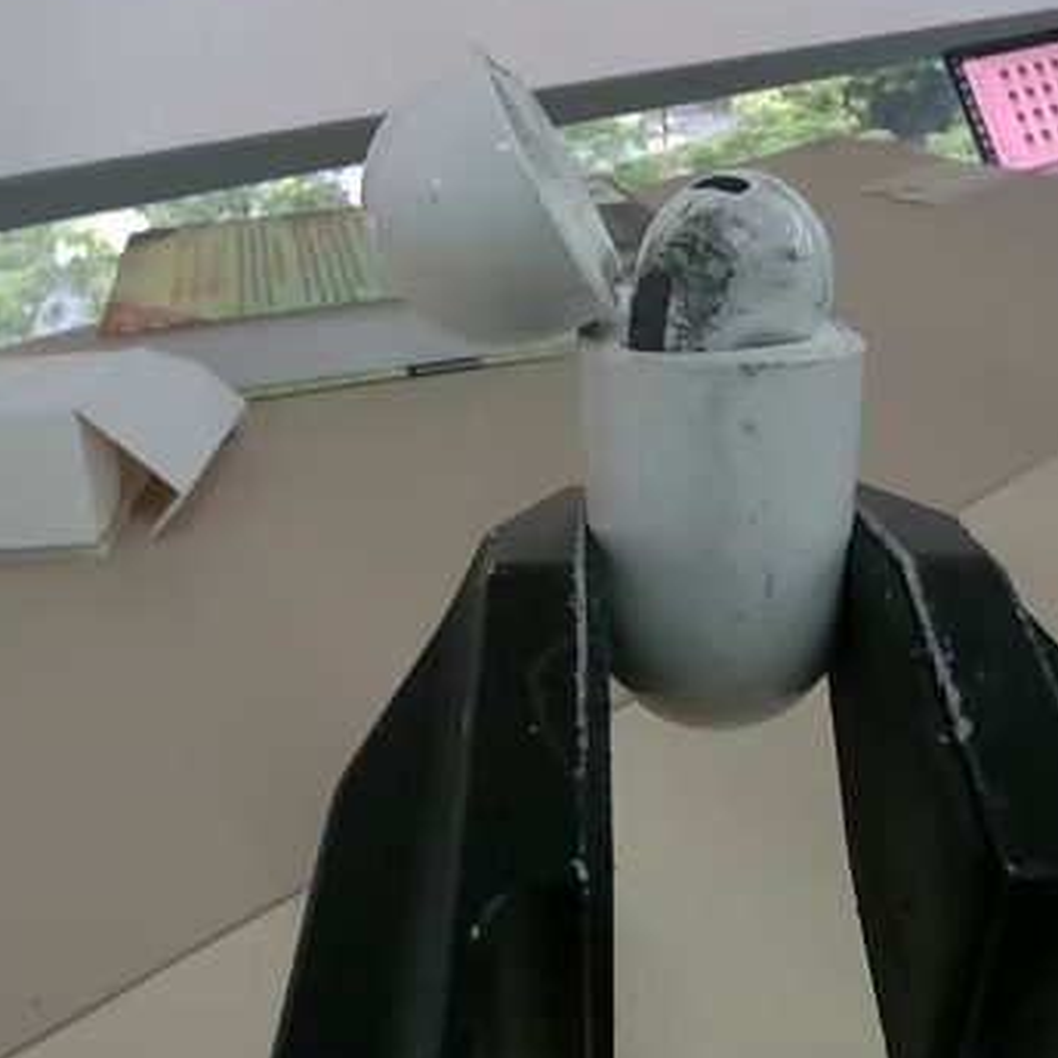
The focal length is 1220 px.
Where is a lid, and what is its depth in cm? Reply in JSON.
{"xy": [495, 242], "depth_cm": 7.6}
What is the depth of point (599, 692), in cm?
6.7
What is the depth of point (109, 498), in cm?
32.6
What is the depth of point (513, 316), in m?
0.080
